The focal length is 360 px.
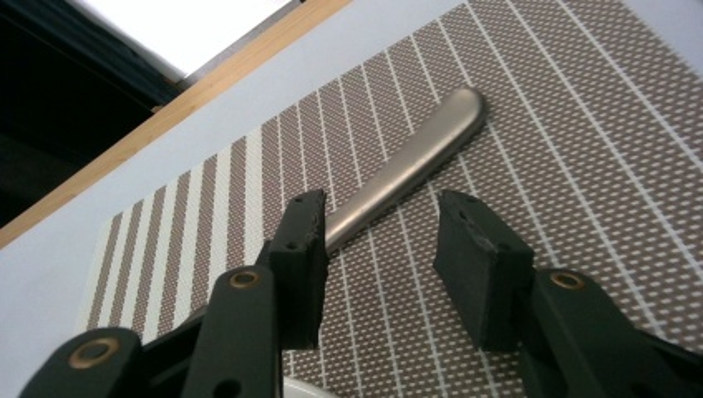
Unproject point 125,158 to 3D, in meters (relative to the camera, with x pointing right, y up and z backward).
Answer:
(-0.205, 0.037, -0.327)

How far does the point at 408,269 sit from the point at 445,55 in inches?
3.48

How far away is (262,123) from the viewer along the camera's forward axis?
195 millimetres

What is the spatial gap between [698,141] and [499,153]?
0.047 meters

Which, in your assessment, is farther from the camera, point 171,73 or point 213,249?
point 171,73

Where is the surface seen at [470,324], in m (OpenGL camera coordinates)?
(0.026, -0.027, -0.078)

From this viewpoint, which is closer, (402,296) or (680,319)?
(680,319)

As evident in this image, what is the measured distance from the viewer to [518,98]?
0.396 feet

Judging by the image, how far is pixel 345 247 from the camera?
13.3 cm

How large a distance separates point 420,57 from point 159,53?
1838mm

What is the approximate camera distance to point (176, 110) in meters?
0.313

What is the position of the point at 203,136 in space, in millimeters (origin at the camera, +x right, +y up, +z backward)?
(-91, 38, -224)

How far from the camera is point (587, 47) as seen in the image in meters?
0.115

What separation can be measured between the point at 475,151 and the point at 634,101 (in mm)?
45

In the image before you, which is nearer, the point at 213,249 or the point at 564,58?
the point at 564,58

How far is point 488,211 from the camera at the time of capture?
8.2 cm

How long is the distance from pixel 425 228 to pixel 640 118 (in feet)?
0.220

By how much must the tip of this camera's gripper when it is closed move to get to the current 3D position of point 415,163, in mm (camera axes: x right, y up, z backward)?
(14, 21, -15)

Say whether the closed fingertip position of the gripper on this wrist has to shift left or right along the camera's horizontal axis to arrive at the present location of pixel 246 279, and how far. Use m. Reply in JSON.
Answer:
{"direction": "left", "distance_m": 0.030}

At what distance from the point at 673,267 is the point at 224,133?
204mm

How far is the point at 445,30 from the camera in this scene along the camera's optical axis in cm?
15.1

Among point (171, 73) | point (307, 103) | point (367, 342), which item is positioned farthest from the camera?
point (171, 73)

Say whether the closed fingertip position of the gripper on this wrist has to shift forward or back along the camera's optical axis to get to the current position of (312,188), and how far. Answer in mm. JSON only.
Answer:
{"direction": "forward", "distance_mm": 42}

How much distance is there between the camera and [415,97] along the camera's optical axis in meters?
0.145

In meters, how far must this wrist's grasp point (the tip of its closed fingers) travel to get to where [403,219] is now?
0.016

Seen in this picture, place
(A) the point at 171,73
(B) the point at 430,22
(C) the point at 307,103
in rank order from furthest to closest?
(A) the point at 171,73
(C) the point at 307,103
(B) the point at 430,22

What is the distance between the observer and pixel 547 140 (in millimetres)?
110
